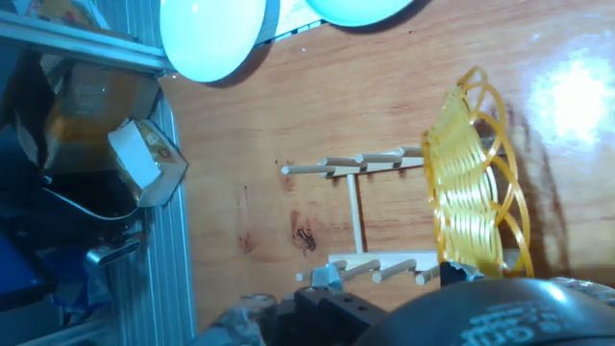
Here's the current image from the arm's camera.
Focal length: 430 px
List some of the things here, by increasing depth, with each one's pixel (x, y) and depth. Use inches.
- yellow woven basket: [458, 173], 10.6 in
- white plate: [206, 40], 25.1 in
- cardboard box: [147, 162], 25.3 in

